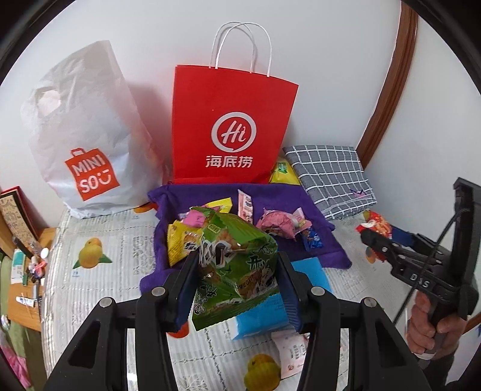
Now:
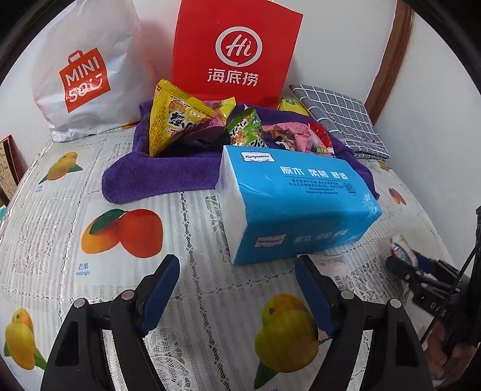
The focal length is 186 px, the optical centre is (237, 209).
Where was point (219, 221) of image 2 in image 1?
hidden
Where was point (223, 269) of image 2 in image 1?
[226, 342]
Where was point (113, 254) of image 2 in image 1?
hidden
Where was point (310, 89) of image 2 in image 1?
[303, 149]
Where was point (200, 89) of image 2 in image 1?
[199, 173]
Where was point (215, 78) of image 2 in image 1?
[213, 164]
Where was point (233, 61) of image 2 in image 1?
[229, 147]
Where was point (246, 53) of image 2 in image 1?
[241, 139]
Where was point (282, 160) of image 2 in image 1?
hidden
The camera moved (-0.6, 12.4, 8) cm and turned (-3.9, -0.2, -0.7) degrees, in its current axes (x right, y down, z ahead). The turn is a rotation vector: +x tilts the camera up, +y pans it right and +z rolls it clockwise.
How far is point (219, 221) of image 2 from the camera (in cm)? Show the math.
Match in image 1: hidden, so can't triangulate
Estimated depth ≈ 17.3 cm
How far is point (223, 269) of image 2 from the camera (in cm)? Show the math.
Match in image 1: (226, 342)
Lens distortion: too large to triangulate
Estimated depth ≈ 14.2 cm
